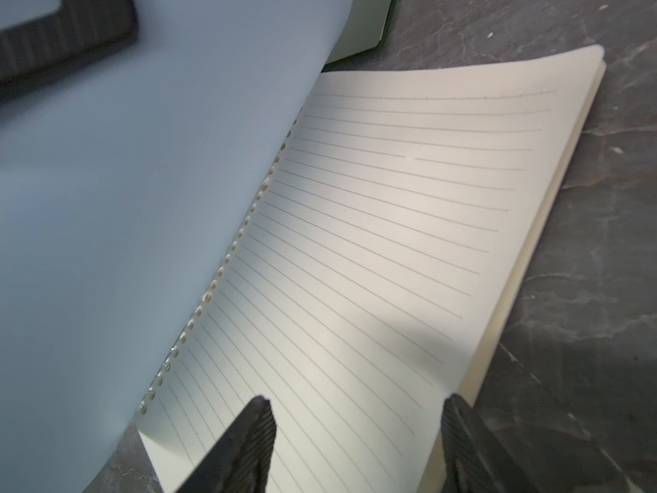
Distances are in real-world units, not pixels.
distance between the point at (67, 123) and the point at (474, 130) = 14.6 centimetres.
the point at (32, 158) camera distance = 9.0 centimetres.
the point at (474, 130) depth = 13.5 centimetres.
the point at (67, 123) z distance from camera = 9.1 centimetres.
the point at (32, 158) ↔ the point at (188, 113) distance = 4.2 centimetres.
